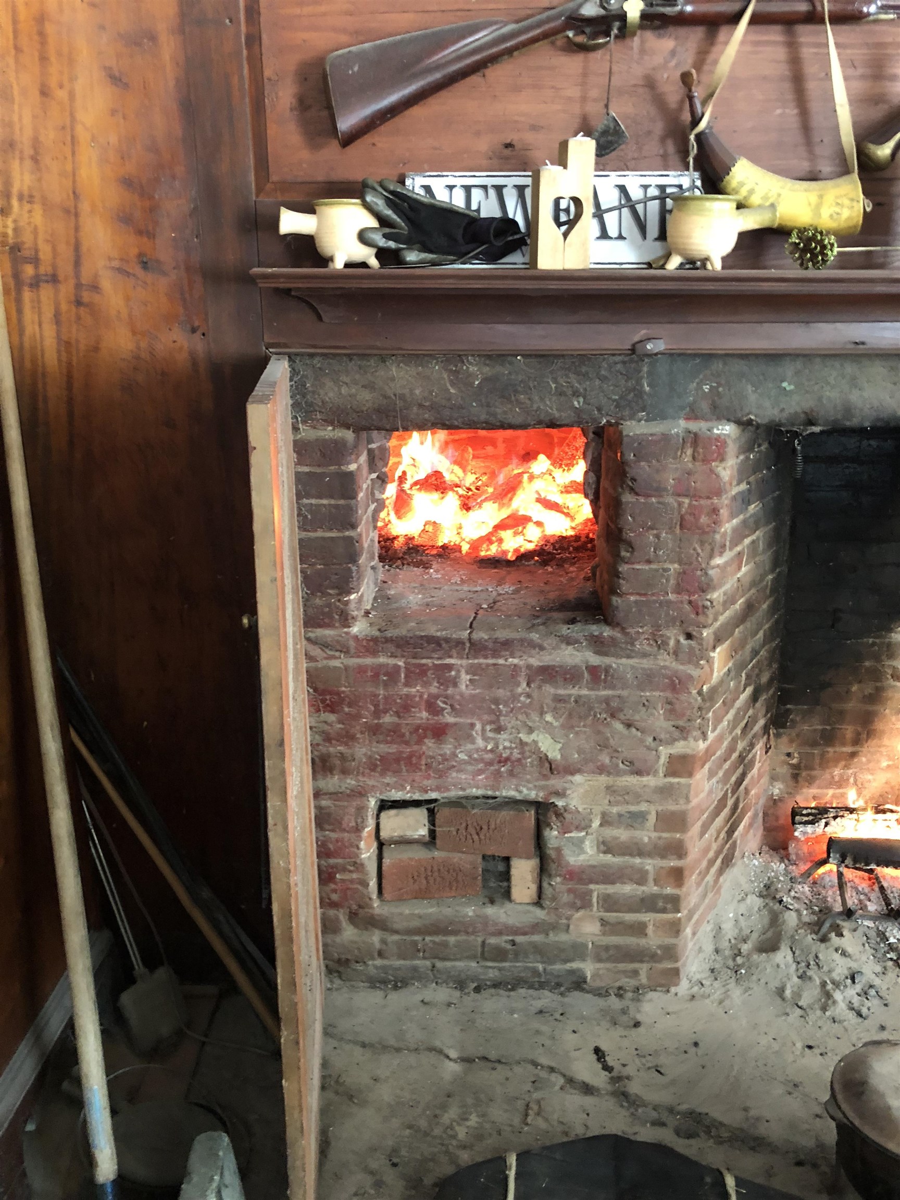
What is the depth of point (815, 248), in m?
1.381
